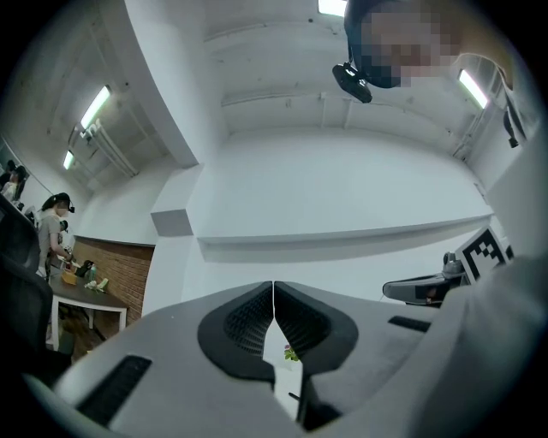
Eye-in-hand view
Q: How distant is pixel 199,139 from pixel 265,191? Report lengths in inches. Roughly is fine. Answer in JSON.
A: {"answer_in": 34}
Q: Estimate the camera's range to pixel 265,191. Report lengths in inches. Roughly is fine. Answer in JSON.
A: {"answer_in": 41}
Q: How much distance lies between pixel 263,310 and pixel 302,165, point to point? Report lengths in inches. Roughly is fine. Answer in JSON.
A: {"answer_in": 49}
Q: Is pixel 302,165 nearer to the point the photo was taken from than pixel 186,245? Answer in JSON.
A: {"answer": false}
